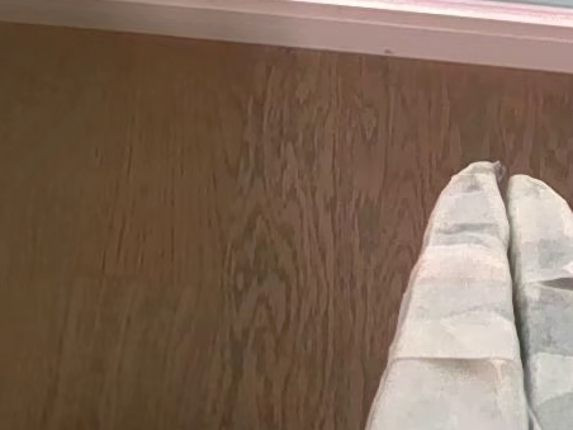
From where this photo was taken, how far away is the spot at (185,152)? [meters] 0.728 m
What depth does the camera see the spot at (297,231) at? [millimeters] 698 mm
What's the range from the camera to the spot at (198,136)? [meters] 0.729 m
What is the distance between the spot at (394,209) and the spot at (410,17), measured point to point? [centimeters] 16.0 cm
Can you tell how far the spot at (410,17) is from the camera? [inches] 26.3 in
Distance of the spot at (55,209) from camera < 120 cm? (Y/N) Y
